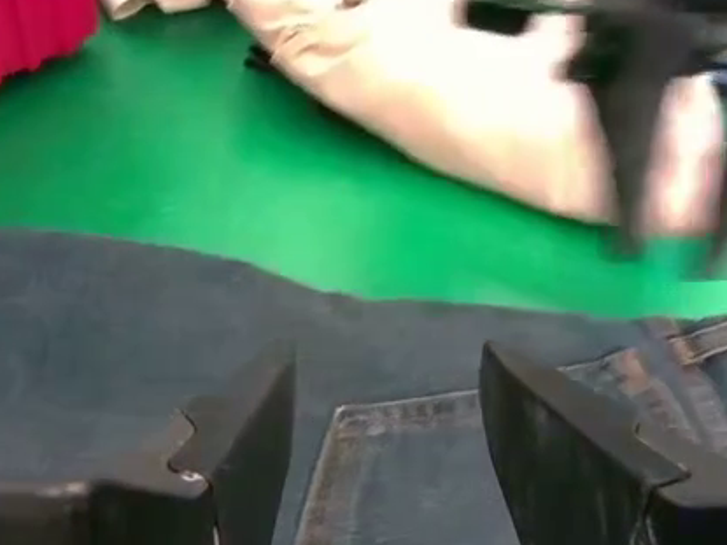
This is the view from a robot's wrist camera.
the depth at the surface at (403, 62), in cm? 37.3 centimetres
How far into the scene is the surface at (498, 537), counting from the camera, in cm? 22.5 centimetres
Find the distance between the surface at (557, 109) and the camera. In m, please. 0.364 metres
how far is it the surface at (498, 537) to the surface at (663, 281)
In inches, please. 8.3 inches
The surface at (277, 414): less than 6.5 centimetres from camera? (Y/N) N
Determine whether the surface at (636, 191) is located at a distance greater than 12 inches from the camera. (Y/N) N
